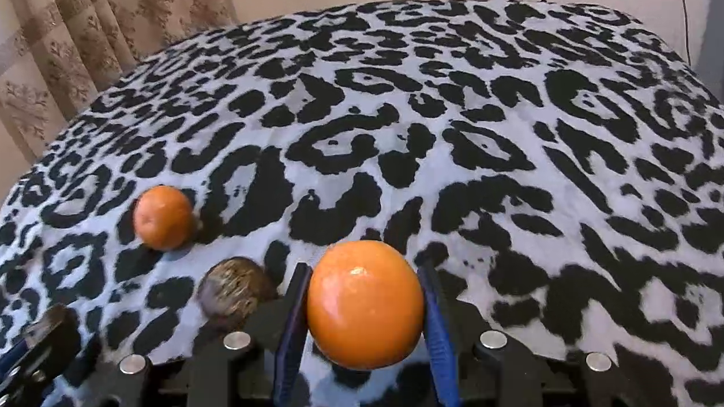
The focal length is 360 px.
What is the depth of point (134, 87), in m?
0.377
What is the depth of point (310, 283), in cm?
11.0
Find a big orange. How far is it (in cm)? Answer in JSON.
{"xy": [364, 290], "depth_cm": 10.0}
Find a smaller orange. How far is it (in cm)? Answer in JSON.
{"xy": [162, 217], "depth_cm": 18.5}
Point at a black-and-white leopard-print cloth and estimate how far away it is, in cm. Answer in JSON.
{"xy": [578, 191], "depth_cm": 17.7}
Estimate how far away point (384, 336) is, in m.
0.097
